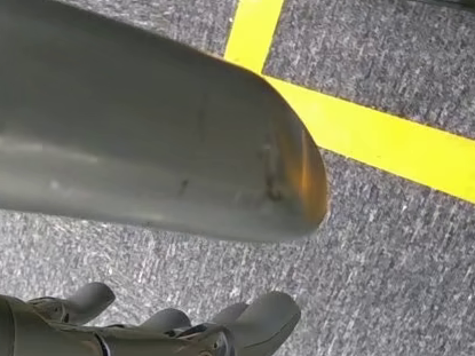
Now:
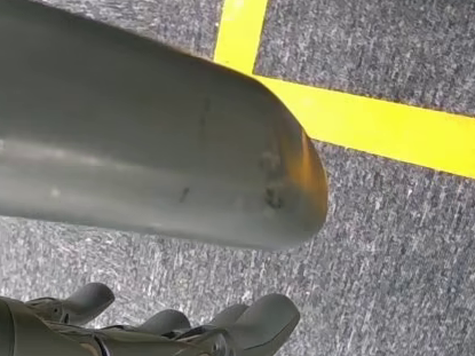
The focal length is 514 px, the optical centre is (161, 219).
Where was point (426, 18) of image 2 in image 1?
[439, 36]
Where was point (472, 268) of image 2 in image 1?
[456, 288]
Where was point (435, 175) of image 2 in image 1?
[431, 194]
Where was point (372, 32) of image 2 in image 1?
[384, 44]
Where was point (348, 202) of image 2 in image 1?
[343, 211]
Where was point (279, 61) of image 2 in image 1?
[289, 63]
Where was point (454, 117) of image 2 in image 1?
[456, 138]
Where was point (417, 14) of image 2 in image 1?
[430, 31]
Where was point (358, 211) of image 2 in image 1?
[352, 221]
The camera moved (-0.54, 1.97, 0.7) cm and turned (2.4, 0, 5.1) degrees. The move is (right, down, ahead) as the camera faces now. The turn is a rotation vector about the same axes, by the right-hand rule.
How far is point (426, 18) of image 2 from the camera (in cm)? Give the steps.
In image 1: (439, 36)
Lens distortion: small
Corrected for the turn = (439, 36) rotated by (-2.4, 0, -5.1) degrees = (419, 36)
Parallax in y = 36 - 18 = 18 px
Pixels from centre = 36 - 219 = -183 px
Depth = (focal length × move down - pixels from centre × move ahead) / parallax = (514 × 1.97 - (-183) × 0.7) / 18 = (1012.58 - (-128.1)) / 18 = 1140.68 / 18 = 63.4 cm
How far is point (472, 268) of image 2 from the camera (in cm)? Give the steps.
In image 1: (456, 288)
Lens distortion: small
Corrected for the turn = (456, 288) rotated by (-2.4, 0, -5.1) degrees = (464, 283)
Parallax in y = 283 - 268 = 15 px
Pixels from centre = 283 - 219 = 64 px
Depth = (focal length × move down - pixels from centre × move ahead) / parallax = (514 × 1.97 - 64 × 0.7) / 15 = (1012.58 - 44.8) / 15 = 967.78 / 15 = 64.5 cm
